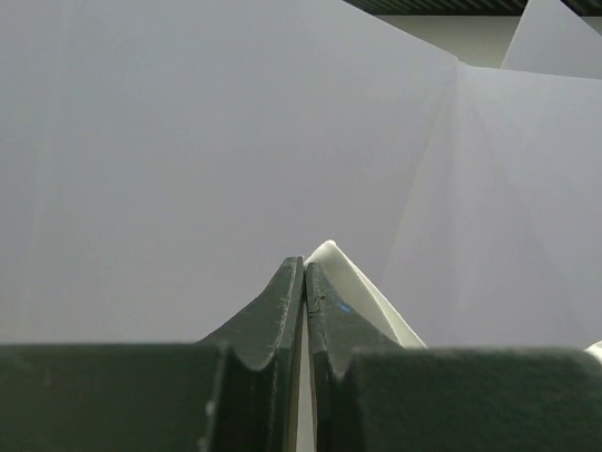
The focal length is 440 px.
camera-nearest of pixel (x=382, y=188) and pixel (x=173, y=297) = pixel (x=173, y=297)
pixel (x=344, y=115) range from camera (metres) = 0.947
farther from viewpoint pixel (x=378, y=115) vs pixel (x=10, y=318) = pixel (x=378, y=115)
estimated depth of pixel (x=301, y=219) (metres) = 0.982
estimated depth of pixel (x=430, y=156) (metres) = 1.100
